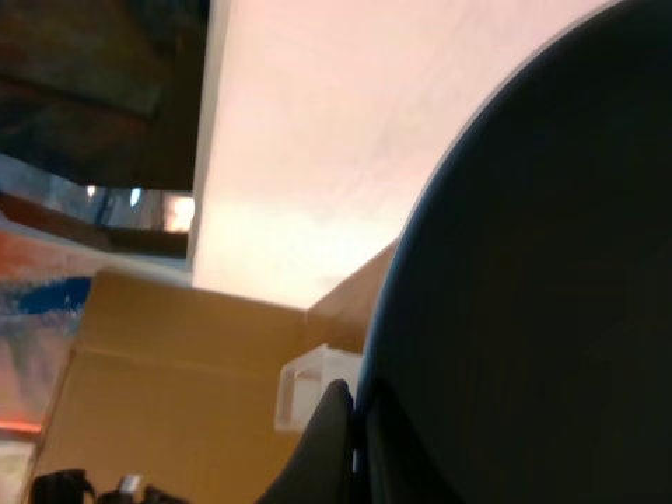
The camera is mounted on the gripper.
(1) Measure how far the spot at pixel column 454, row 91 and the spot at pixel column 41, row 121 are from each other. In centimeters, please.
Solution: About 92.6 centimeters.
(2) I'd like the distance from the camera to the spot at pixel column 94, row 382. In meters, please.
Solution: About 1.202 meters.
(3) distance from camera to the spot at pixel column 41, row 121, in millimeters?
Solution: About 991 millimeters.
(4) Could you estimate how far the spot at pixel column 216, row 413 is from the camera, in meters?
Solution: About 1.267 meters.
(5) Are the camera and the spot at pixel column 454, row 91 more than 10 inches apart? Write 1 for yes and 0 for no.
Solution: 1
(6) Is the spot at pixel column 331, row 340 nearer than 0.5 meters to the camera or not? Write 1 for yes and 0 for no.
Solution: 0
